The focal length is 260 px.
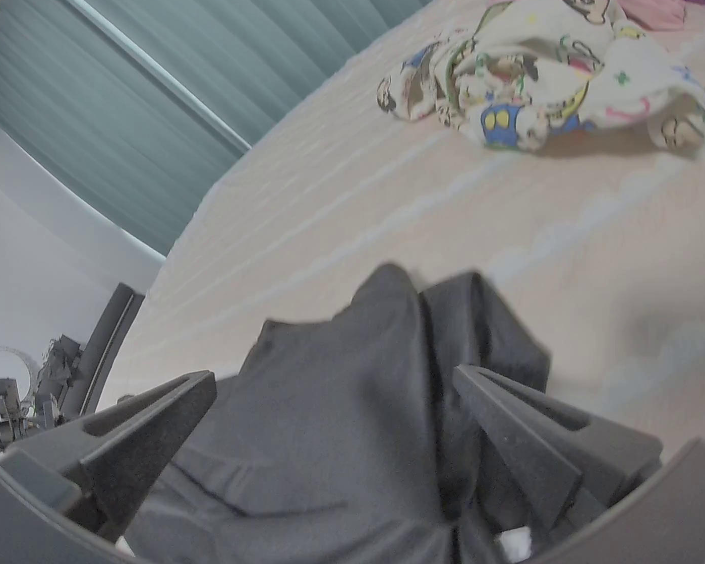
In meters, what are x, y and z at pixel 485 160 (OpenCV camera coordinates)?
(0.099, -0.085, 0.167)

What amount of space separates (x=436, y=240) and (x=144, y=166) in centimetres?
214.0

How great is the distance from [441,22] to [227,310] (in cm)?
70.2

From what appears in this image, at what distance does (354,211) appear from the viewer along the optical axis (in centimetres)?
24.0

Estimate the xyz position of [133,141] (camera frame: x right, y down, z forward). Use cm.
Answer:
(-149.7, -91.8, 124.9)

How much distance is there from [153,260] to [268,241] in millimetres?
2476

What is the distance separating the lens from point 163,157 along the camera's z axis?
1.39 m

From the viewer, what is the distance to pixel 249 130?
4.307ft

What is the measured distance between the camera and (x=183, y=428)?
0.224 feet

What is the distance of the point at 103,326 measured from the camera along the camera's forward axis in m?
1.51

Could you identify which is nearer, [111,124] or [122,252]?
[111,124]

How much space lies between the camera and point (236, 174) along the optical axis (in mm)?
921

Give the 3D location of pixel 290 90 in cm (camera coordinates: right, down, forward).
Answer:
(-32.2, -102.2, 115.0)

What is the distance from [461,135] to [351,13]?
4.347 feet

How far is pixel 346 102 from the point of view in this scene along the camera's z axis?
48.0 cm

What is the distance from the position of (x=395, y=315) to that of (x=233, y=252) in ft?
1.18

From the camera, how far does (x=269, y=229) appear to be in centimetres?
36.0

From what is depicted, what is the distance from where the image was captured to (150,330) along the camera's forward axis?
1.818 feet

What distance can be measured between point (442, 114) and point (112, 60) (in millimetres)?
1906

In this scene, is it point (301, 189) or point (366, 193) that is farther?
point (301, 189)

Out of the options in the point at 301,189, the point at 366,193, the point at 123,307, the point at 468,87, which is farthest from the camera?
the point at 123,307

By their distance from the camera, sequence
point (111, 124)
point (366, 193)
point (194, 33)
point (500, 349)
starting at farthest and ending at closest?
point (111, 124) > point (194, 33) > point (366, 193) > point (500, 349)

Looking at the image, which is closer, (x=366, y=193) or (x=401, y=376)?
(x=401, y=376)
